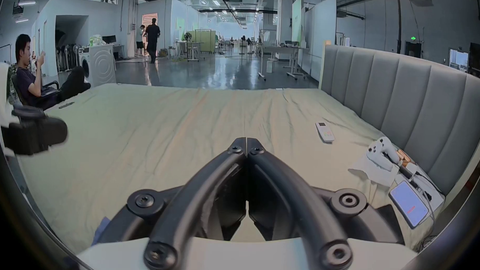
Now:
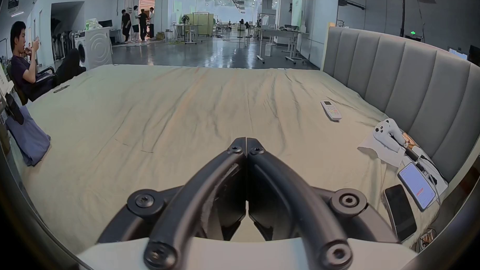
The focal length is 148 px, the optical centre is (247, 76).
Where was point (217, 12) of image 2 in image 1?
[219, 29]
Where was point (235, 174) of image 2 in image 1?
on the gripper
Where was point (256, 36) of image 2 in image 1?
[257, 52]
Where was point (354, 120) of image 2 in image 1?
[347, 140]
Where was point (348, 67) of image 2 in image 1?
[344, 85]
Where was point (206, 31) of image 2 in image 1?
[208, 48]
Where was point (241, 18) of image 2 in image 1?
[243, 35]
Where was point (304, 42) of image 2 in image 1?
[305, 57]
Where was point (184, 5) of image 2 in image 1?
[187, 21]
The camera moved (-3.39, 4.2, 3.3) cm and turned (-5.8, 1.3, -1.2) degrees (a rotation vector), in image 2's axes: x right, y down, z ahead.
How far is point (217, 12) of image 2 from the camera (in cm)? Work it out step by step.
Same point in image 1: (219, 29)
Lens distortion: small
Corrected for the turn = (219, 29) rotated by (5.8, -1.3, 1.2) degrees = (216, 11)
Parallax in x = 216 - 217 = -1 px, too small to triangulate
Depth: about 656.8 cm
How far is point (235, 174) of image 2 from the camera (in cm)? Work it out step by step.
Same point in image 1: it moves with the camera, so can't triangulate
Depth: about 7.4 cm
